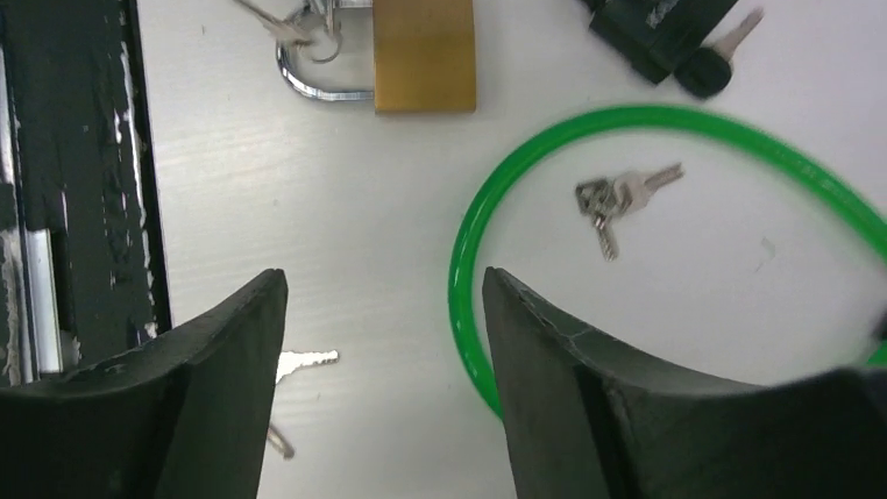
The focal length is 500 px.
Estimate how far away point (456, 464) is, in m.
0.244
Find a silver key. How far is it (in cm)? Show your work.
Pixel: (285, 30)
Endpoints: (237, 4), (309, 44)
Span in the image = √((309 − 237)² + (44 − 4)²) = 82 px
Physical span ≈ 4.5 cm
Depth = focal length × physical span ÷ span in the image = 500 × 4.5 ÷ 82 = 27.4 cm
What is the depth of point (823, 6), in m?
0.270
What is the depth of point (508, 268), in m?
0.254
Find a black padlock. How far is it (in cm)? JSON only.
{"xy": [655, 19], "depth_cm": 24.1}
